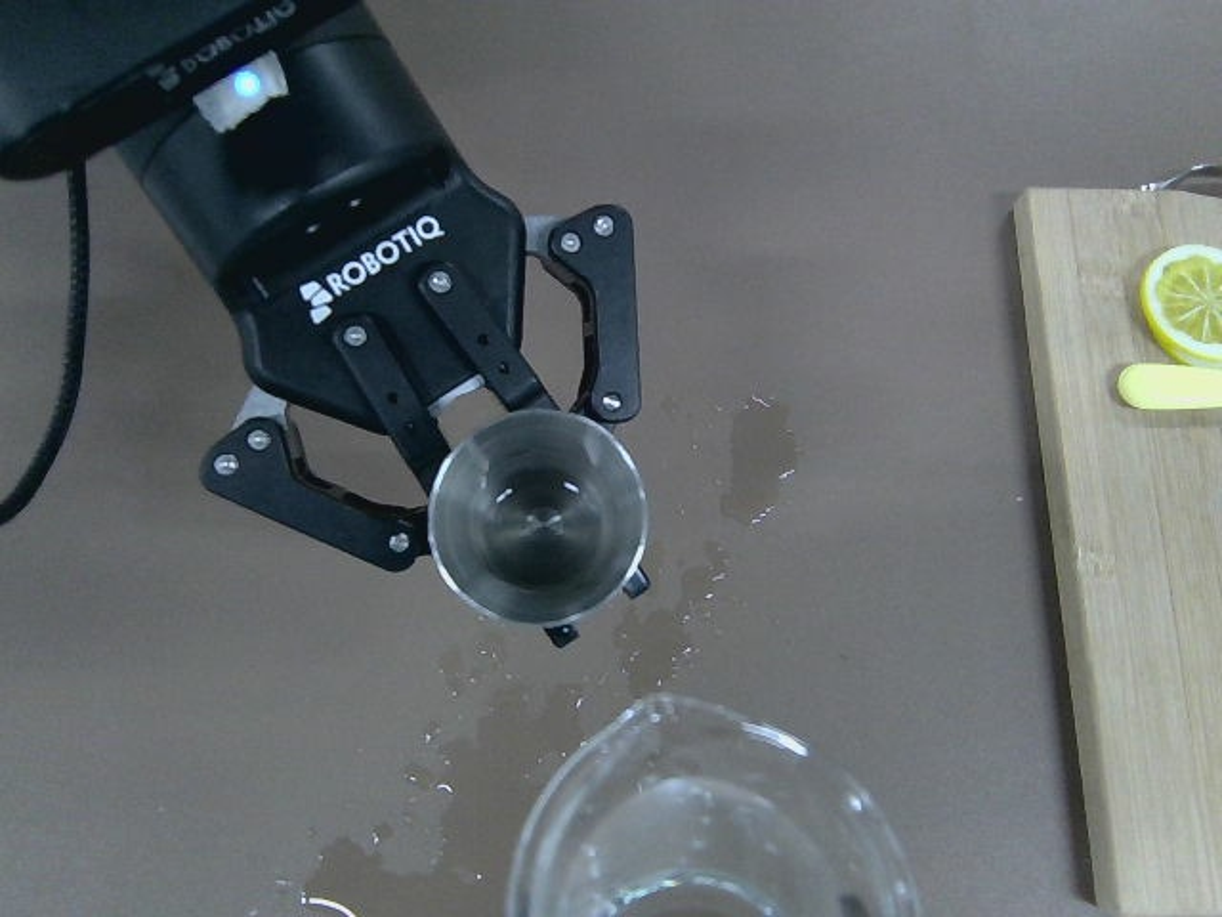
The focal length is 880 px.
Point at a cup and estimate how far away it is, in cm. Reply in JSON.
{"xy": [537, 505], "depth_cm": 22.3}
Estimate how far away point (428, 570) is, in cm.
39.9
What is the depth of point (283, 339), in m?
0.23
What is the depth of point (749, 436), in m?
0.42
